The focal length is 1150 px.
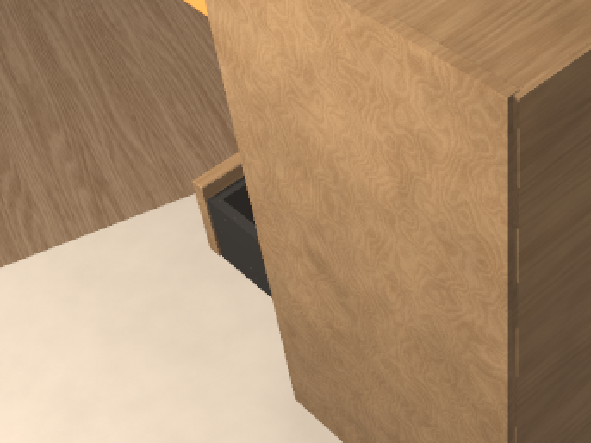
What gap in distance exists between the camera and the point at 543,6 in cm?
50.1

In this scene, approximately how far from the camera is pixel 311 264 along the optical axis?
2.355ft

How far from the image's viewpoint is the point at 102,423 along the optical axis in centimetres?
89.9

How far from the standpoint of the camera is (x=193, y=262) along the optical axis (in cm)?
100.9

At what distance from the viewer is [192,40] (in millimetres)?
2365

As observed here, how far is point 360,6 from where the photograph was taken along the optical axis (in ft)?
1.698

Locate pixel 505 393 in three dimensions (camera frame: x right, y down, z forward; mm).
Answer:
(111, 91, 601)

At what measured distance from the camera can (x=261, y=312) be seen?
3.140 feet

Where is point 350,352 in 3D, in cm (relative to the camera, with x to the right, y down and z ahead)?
(3.6, 8.5, 74.5)

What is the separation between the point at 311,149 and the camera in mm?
629

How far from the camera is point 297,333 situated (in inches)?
31.71
